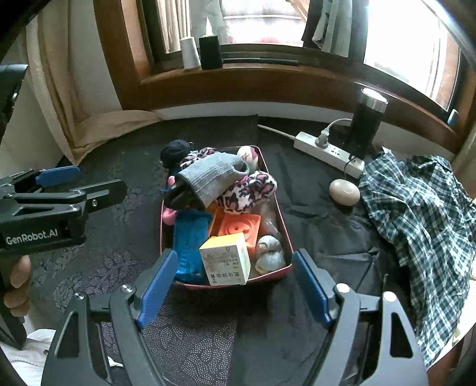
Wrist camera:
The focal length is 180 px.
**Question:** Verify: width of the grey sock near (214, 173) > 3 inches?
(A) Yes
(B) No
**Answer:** B

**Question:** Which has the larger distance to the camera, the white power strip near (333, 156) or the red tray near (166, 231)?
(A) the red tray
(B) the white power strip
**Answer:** B

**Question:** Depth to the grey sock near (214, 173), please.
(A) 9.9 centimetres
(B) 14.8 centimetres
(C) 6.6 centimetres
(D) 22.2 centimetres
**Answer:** D

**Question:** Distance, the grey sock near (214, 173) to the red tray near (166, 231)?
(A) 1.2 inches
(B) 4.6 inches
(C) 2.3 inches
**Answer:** B

